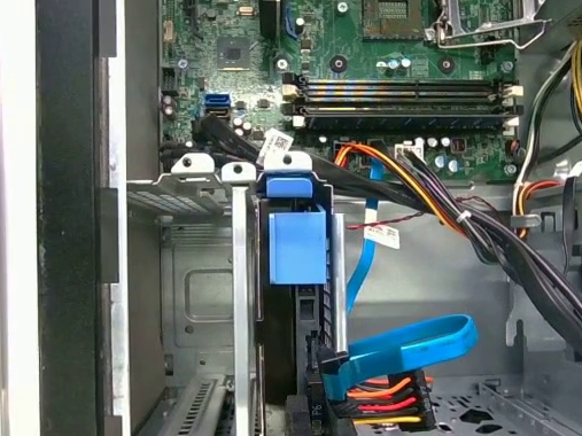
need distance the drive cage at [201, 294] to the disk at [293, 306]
~15.9 centimeters

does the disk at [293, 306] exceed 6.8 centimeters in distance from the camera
yes

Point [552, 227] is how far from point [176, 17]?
~27.6 centimeters

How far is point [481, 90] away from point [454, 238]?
~10.3 centimeters

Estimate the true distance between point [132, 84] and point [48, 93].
~8.9 centimeters

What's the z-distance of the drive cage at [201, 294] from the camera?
~31.4 centimeters

